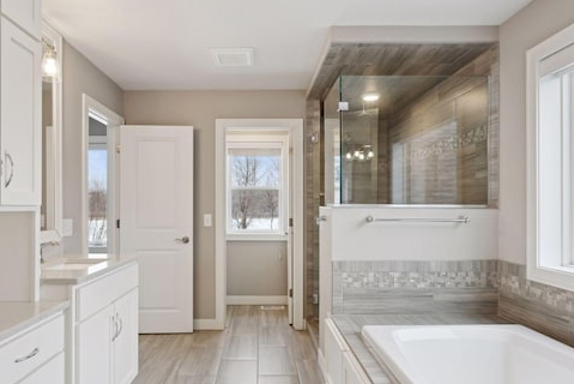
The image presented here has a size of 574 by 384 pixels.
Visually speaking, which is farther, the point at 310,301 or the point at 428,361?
the point at 310,301

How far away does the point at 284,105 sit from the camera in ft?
12.9

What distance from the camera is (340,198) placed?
2747mm

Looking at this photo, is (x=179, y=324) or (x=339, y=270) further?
(x=179, y=324)

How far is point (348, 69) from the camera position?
10.5ft

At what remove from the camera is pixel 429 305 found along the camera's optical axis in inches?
104

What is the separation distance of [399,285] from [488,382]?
0.74 metres

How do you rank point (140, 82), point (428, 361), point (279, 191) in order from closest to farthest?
point (428, 361) → point (140, 82) → point (279, 191)

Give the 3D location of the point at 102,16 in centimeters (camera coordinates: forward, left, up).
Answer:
(234, 114, 108)

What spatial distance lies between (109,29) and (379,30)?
1785mm

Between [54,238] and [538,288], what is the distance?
9.62 feet

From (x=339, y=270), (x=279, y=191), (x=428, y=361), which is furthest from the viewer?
(x=279, y=191)

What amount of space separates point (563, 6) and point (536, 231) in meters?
1.17

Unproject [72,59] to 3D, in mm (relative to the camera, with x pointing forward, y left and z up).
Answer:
(2752, 1575, 970)

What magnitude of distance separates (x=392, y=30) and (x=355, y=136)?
72cm

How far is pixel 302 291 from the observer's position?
3.86 m

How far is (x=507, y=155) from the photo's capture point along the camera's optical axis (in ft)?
8.51

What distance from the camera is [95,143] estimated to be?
409 cm

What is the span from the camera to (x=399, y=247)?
8.73 feet

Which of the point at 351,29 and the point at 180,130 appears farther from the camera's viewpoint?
the point at 180,130

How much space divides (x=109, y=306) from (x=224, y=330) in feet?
6.10

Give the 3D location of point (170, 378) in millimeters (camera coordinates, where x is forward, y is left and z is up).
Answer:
(2682, 837, -1340)

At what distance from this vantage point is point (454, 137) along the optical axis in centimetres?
290
